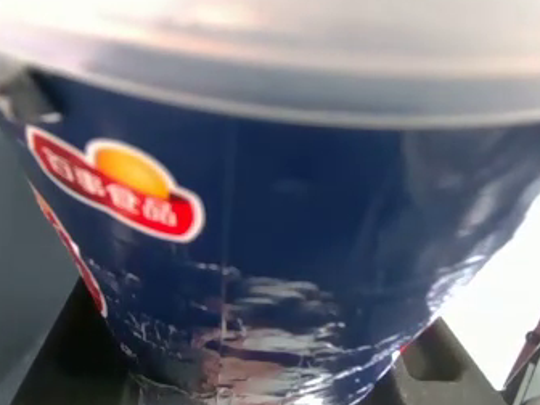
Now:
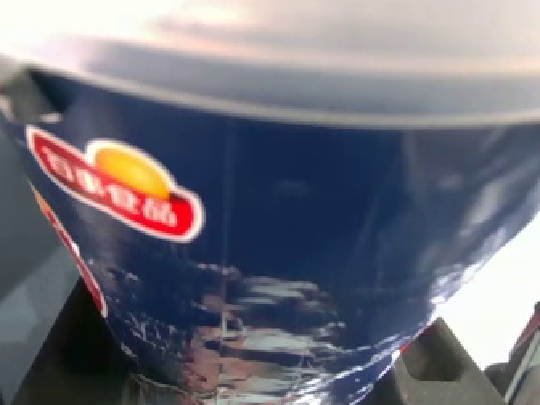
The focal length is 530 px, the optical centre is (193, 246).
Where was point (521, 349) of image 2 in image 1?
[515, 381]
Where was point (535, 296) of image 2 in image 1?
[526, 326]
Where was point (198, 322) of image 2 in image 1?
on the gripper
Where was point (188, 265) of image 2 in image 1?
on the gripper
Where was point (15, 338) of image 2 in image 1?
out of view
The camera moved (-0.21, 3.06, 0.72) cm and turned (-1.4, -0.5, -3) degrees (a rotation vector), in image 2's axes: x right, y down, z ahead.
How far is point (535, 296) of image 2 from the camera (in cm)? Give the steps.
Match in image 1: (526, 326)
Lens distortion: small
With the camera's turn undone = (526, 326) rotated by (1.4, 0.5, 3) degrees = (527, 331)
Shift in y = 331 - 296 = 35 px
Pixels from centre = 331 - 246 = 85 px
Depth = (focal length · move down - pixels from centre · move ahead) / shift = (530 · 3.06 - 85 · 0.72) / 35 = (1621.8 - 61.2) / 35 = 1560.6 / 35 = 44.6 cm
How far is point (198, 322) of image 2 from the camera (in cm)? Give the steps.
Match in image 1: it moves with the camera, so can't triangulate
Depth ≈ 6.3 cm
